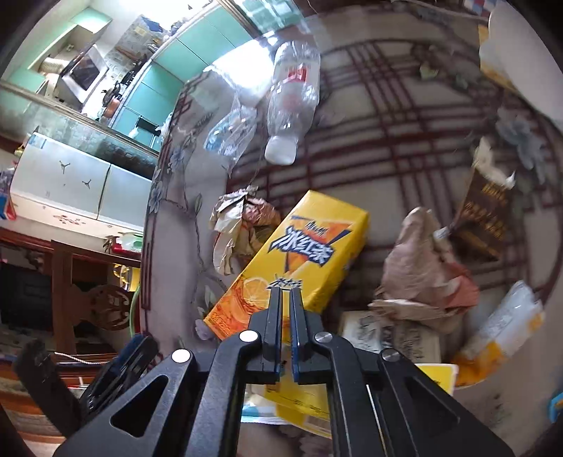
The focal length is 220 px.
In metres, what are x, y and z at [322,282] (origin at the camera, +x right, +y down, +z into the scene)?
(0.025, 0.027, 0.132)

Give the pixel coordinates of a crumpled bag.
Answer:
(422, 267)

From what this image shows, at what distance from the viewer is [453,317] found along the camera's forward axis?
0.405 ft

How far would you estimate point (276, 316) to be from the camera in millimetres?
94

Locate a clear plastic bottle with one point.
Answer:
[292, 95]

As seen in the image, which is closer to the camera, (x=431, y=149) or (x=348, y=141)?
(x=431, y=149)

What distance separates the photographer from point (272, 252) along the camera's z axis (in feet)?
0.505

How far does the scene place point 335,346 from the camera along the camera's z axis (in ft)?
0.232

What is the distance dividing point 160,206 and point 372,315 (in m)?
0.341

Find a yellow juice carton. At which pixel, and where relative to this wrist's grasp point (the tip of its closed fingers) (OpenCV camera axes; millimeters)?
[299,253], offset (11, -26, 17)

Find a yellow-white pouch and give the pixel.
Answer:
[503,327]

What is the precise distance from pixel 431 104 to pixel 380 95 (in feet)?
0.197

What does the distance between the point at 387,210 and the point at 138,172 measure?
2099 millimetres

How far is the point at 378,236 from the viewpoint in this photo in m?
0.169

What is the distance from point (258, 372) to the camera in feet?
0.210

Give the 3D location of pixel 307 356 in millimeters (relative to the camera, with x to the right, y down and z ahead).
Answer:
(9, 43, 71)

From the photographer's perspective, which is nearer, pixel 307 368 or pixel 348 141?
pixel 307 368

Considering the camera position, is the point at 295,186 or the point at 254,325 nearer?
the point at 254,325

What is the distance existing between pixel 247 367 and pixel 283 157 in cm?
20.1

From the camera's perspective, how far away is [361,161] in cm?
18.6

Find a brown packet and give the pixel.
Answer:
(486, 214)

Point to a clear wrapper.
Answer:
(232,130)

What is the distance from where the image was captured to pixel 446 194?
0.479 ft
